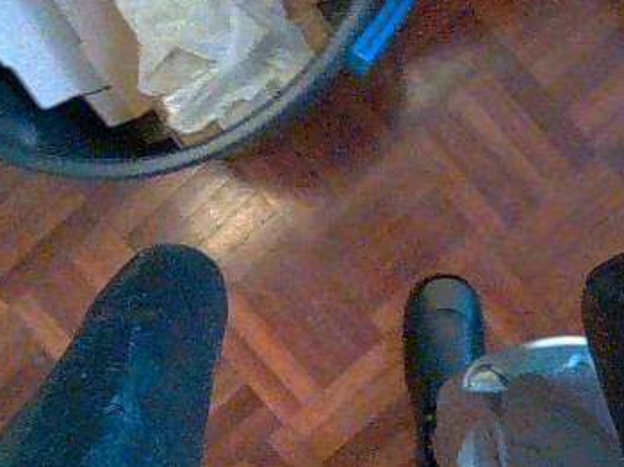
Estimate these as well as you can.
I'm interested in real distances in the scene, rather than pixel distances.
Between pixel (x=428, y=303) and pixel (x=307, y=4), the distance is 0.279 metres.
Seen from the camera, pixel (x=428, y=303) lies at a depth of 0.620 metres.
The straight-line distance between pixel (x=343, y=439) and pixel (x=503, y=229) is 0.241 metres.
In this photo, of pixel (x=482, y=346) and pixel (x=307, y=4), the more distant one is pixel (x=482, y=346).
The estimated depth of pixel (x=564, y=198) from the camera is 0.624 metres.
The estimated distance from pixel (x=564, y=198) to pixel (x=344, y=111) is 0.211 metres.
